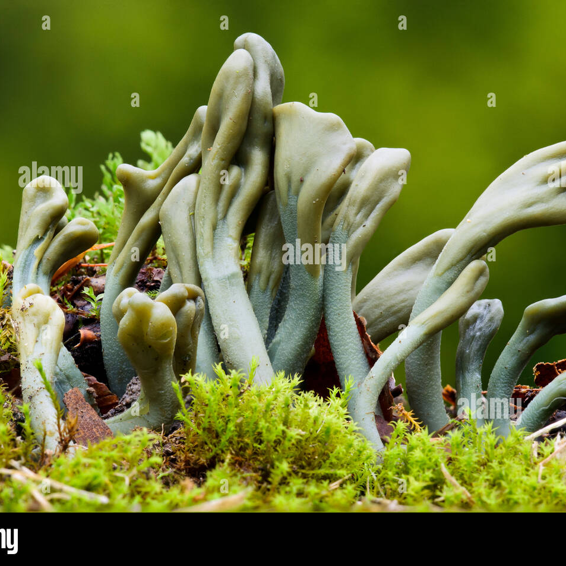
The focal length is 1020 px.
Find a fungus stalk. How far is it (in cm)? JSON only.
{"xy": [236, 192], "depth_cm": 13.1}
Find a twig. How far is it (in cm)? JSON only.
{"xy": [51, 483], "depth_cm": 9.5}
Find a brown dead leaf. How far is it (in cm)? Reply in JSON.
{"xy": [85, 419], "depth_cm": 11.5}
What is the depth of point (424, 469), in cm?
10.7
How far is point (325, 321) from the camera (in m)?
0.13
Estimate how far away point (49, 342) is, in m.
0.12
